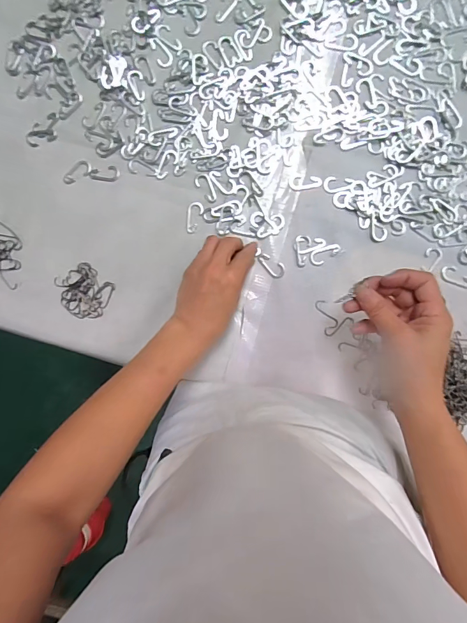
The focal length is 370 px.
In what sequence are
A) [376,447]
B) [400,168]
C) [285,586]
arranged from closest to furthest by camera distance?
[285,586] → [376,447] → [400,168]

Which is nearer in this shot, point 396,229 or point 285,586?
point 285,586

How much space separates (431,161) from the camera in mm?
421

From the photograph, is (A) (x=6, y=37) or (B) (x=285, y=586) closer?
(B) (x=285, y=586)

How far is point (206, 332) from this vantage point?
1.263 ft

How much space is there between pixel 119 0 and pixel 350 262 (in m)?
0.418

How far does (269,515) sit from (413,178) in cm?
39.2

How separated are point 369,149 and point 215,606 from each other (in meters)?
0.448

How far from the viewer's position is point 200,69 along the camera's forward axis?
0.439 meters

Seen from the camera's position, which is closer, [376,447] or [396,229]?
[376,447]

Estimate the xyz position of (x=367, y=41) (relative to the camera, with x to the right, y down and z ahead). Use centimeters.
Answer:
(15.4, -31.0, 42.4)

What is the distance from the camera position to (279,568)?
0.586 feet

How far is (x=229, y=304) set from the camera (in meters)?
0.392

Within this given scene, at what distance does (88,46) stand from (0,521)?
1.653ft

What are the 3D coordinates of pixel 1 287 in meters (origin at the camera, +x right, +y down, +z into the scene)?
(-0.293, -0.030, 0.467)

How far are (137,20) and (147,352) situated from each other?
0.396 meters

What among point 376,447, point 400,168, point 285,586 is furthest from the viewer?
point 400,168

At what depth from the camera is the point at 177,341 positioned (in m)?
0.370

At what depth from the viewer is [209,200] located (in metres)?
0.445

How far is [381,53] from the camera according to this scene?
42.5cm

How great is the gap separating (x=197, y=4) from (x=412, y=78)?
0.267 m

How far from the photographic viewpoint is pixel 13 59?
1.492 feet

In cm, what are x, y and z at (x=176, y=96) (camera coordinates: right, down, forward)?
(-6.8, -25.7, 44.2)
